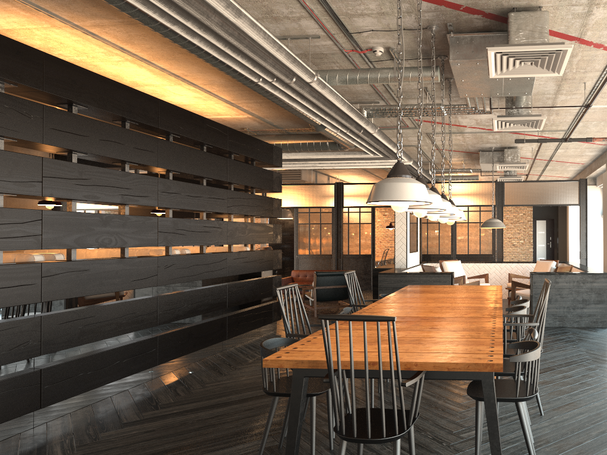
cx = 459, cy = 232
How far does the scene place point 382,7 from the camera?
12.2ft

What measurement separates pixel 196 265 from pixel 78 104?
202cm

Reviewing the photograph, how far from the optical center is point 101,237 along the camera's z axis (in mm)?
4122

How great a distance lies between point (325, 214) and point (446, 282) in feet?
21.9

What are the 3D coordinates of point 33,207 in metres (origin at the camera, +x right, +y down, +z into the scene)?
(-5.43, -0.32, 6.28)

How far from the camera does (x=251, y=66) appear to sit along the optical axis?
12.7ft

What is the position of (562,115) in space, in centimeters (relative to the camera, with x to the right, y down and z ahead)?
(144, -166, 698)

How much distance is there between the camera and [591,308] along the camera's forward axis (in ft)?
24.5

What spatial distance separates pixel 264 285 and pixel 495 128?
3.88 metres

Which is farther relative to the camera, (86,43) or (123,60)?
(123,60)

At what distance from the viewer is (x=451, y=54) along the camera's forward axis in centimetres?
416

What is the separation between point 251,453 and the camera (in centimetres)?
314

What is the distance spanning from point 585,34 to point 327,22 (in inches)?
84.5

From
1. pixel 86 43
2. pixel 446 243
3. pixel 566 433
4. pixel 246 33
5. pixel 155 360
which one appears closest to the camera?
pixel 246 33

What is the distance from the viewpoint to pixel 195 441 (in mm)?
3323

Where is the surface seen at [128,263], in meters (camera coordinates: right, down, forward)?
(-2.97, 0.28, 4.43)

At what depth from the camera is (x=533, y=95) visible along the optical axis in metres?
6.01

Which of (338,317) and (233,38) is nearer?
(338,317)

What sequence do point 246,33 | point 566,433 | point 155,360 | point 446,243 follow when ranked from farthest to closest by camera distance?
point 446,243
point 155,360
point 566,433
point 246,33

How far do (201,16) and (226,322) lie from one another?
13.4 feet

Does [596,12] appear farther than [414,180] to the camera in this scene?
Yes

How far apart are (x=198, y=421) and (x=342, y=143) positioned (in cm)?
444

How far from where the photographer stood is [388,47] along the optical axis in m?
4.47
